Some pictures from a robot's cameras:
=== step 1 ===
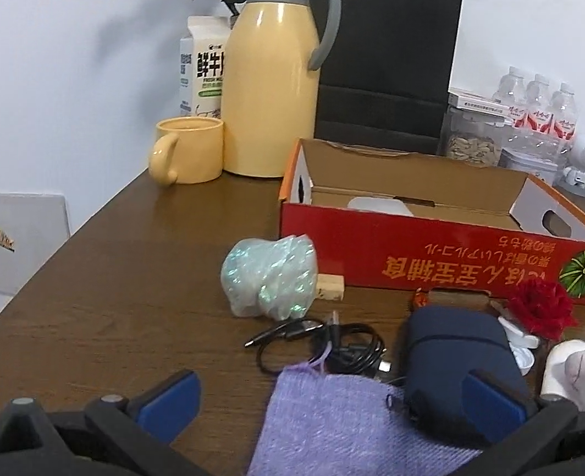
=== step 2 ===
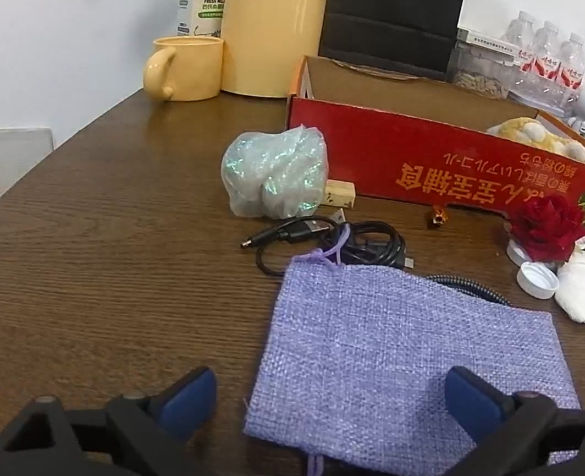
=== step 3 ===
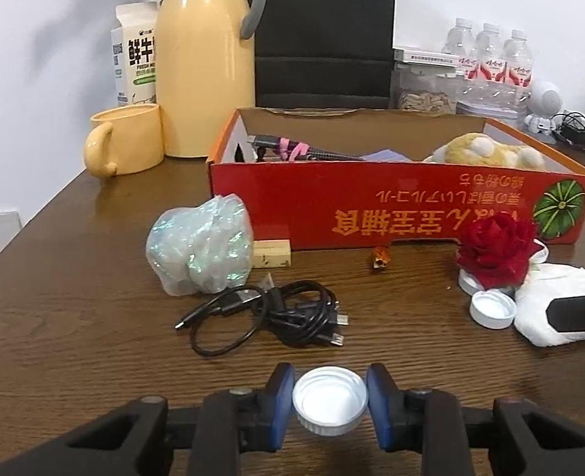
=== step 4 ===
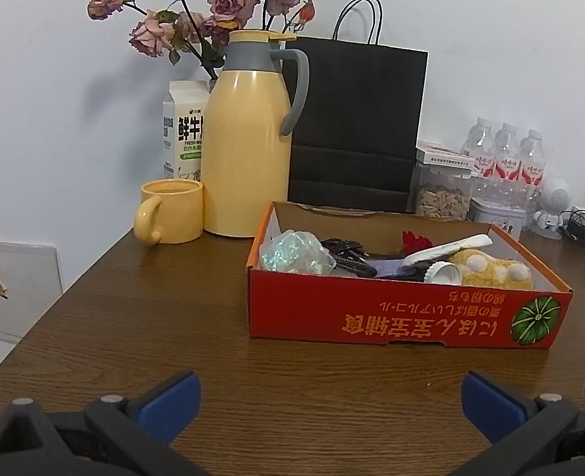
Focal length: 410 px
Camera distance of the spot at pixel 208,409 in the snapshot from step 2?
roughly 13.3 cm
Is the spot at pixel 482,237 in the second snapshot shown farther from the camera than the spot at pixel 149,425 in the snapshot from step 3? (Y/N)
Y
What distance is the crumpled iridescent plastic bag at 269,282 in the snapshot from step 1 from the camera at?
roughly 26.8 cm
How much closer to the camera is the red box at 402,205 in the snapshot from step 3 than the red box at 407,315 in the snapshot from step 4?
6.2 cm
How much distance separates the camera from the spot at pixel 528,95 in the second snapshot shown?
roughly 66.3 cm
